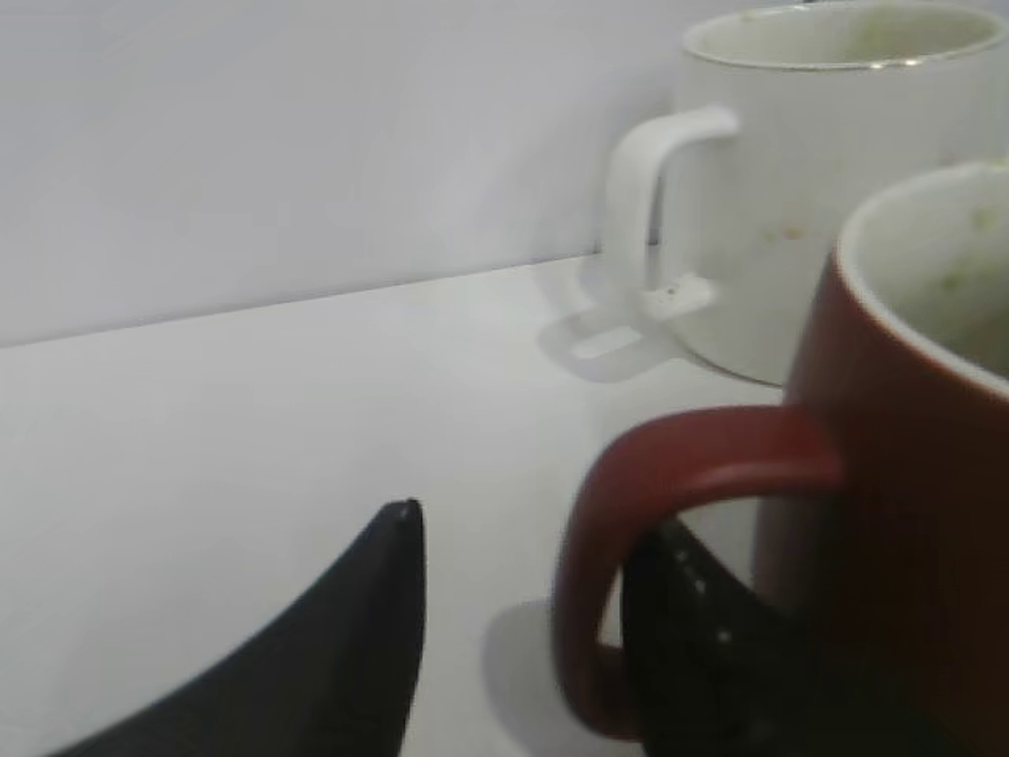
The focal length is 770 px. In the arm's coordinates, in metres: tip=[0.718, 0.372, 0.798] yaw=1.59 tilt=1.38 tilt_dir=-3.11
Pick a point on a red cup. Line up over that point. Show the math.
Red cup: pixel (915, 505)
Where the gripper would land: (532, 724)
Gap right in the picture ≈ 0.046 m
Gap up in the picture ≈ -0.018 m, after correcting for the viewing angle (in raw pixels, the point is above the landing spot)
Picture right, in the arm's axes = (cos(yaw), sin(yaw)) = (cos(1.59), sin(1.59)) = (-0.019, 1.000)
Picture up, in the arm's axes = (-sin(yaw), cos(yaw)) = (-1.000, -0.019)
Move = gap right × picture right + gap up × picture up = 0.046 × (-0.019, 1.000) + (-0.018) × (-1.000, -0.019) = (0.017, 0.046) m
New position = tip + move = (0.718, 0.372) + (0.017, 0.046) = (0.735, 0.418) m
Length of the move = √(0.017² + 0.046²) = 0.049 m
Lined up to begin with (within 0.02 m)? 0.049 ≥ 0.02, so no
